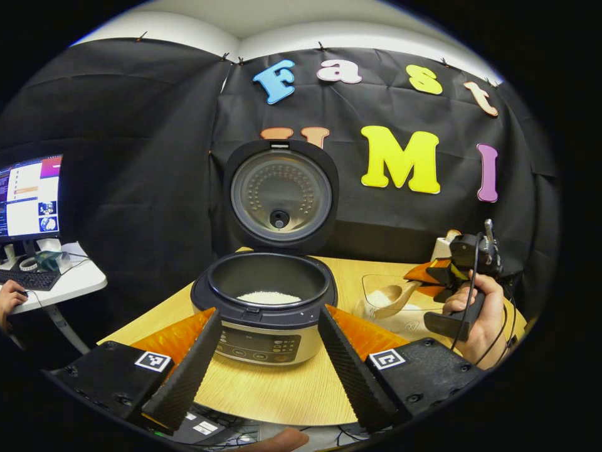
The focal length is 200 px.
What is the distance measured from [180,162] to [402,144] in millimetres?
958

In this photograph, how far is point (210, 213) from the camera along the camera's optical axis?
0.912 m

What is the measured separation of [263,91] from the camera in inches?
30.73

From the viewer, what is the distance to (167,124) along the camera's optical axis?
625 millimetres

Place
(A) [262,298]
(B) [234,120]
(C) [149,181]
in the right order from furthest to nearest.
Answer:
(B) [234,120], (C) [149,181], (A) [262,298]

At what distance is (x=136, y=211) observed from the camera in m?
0.616

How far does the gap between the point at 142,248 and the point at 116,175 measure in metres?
0.386

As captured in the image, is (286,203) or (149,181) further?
(149,181)

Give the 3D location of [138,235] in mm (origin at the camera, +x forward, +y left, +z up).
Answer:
(639, 688, -43)

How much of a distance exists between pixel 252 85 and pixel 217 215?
0.826 metres

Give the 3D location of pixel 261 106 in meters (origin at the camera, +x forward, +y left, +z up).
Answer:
(0.795, 0.167, 0.666)

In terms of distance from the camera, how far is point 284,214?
365 mm

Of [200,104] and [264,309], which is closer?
[264,309]

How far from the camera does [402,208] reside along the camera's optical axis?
28.25 inches

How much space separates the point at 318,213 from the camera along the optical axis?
360 millimetres

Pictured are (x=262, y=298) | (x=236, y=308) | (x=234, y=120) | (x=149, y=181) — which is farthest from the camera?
(x=234, y=120)

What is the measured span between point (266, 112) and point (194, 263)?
0.927 meters

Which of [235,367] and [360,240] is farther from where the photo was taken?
[360,240]

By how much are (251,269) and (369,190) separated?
1.933ft

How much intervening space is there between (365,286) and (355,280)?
0.069m

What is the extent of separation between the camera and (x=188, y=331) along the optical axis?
0.089 m

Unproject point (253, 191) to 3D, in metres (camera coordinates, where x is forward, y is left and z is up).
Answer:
(0.354, 0.087, 0.072)

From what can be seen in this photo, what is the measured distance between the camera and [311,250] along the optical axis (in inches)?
14.92
